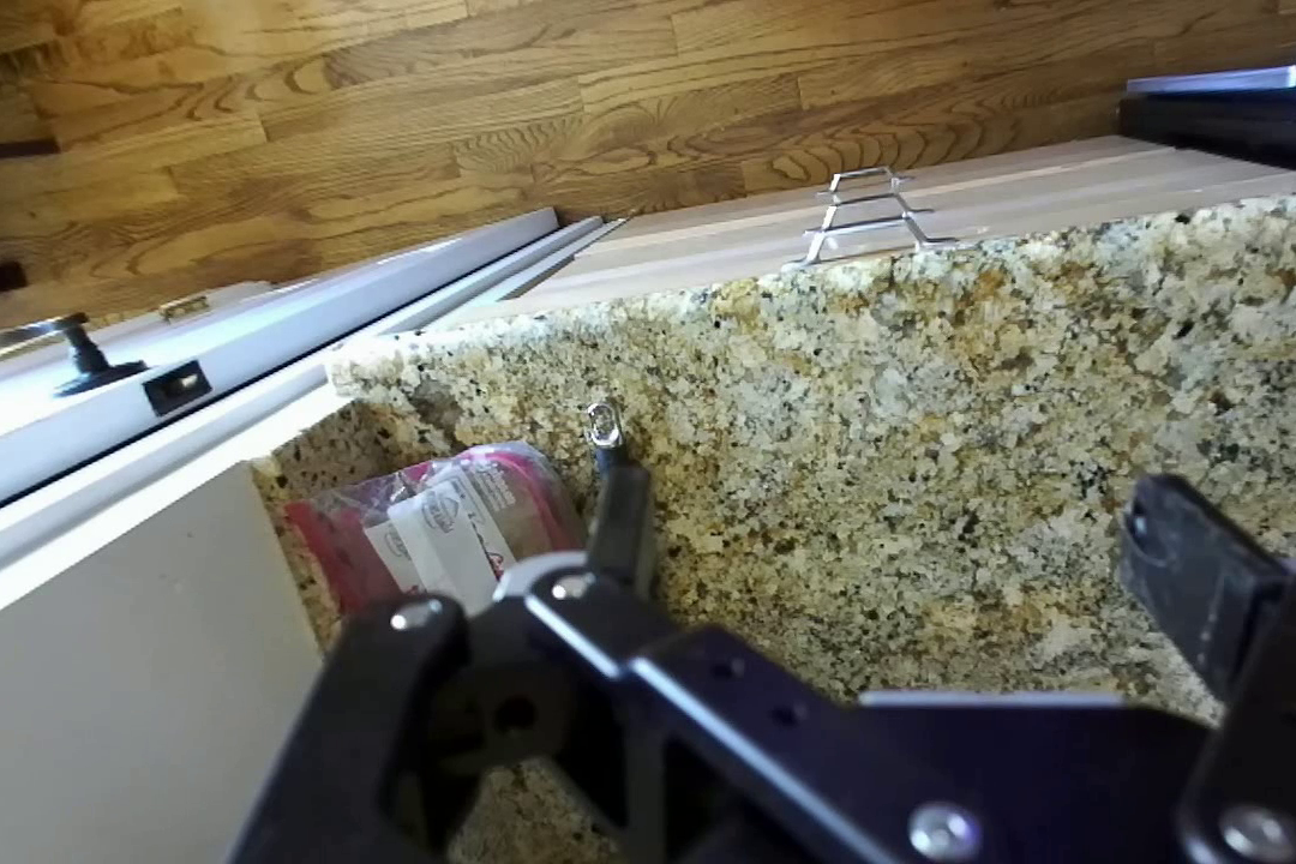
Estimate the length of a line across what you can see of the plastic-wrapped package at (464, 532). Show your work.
Actual size ≈ 17.2 cm
Edges: (324, 575), (569, 500)
Apparent size = √((569 − 324)² + (575 − 500)²) = 256 px
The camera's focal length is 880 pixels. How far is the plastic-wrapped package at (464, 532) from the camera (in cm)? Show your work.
Distance from the camera = focal length × actual size ÷ apparent size = 880 × 17.2 ÷ 256 = 59.1 cm
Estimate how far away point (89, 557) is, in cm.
45.7
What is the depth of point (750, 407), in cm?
61.0
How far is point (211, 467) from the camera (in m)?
0.561
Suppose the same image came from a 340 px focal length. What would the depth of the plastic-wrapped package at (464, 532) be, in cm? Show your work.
Distance from the camera = focal length × actual size ÷ apparent size = 340 × 17.2 ÷ 256 = 22.8 cm
